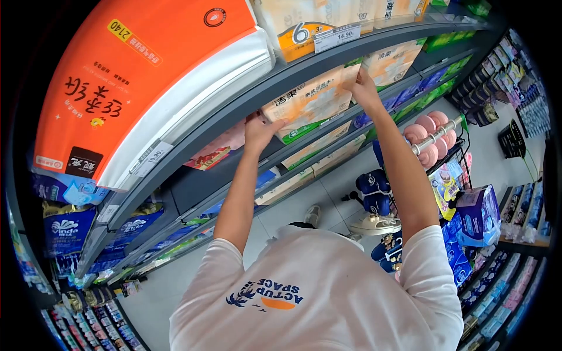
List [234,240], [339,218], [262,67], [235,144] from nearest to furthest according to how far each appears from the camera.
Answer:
[262,67] < [234,240] < [235,144] < [339,218]

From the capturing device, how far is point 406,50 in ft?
1.062

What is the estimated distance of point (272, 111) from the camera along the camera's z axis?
1.198ft

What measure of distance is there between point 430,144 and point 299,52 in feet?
1.920

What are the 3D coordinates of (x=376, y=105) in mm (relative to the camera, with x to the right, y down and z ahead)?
(197, -155, 315)

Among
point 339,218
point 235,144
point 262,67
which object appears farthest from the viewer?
point 339,218

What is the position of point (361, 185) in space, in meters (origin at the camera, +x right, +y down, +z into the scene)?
(0.333, 0.020, 0.704)

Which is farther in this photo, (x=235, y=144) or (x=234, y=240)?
(x=235, y=144)

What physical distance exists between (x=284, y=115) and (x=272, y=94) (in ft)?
0.486

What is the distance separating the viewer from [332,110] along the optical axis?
51.5 cm

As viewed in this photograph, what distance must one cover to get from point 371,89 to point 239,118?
28.6 centimetres

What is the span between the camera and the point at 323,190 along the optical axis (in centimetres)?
143.4

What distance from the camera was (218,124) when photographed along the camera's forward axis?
10.12 inches

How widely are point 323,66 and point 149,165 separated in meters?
0.344

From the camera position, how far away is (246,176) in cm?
37.6

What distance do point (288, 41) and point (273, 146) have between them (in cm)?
50.2

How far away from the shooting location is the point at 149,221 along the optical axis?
62.6 cm

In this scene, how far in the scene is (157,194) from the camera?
2.174 feet

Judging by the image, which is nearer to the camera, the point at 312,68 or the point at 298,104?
the point at 312,68

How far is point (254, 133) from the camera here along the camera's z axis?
0.380m

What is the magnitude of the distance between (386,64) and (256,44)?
405mm

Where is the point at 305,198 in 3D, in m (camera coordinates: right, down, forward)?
(0.193, 0.155, 1.497)
